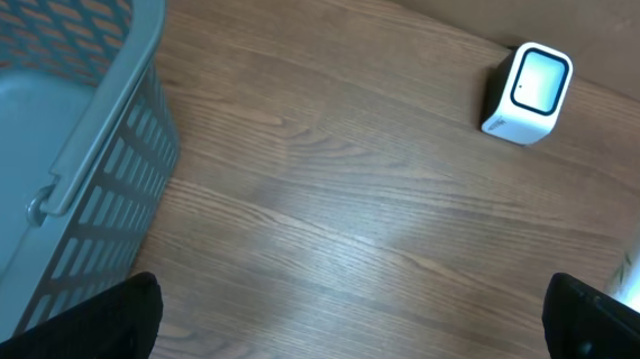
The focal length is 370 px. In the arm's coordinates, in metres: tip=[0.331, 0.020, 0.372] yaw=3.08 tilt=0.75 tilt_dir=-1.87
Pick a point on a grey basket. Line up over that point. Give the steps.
Grey basket: at (81, 134)
Going straight down, the gripper lands at: (279, 270)
Gap right in the picture ≈ -0.121 m
Gap up in the picture ≈ 0.074 m
Picture right, in the arm's axes = (cos(yaw), sin(yaw)) = (cos(3.08), sin(3.08)) = (-0.998, 0.062)
Picture up, in the arm's axes = (-sin(yaw), cos(yaw)) = (-0.062, -0.998)
Move = gap right * picture right + gap up * picture up = -0.121 * (-0.998, 0.062) + 0.074 * (-0.062, -0.998) = (0.116, -0.081) m
New position = tip + move = (0.331, 0.020) + (0.116, -0.081) = (0.447, -0.061) m
Distance to move = sqrt(0.116^2 + (-0.081)^2) = 0.141 m
Already lined up (within 0.02 m)? 0.141 >= 0.02, so no
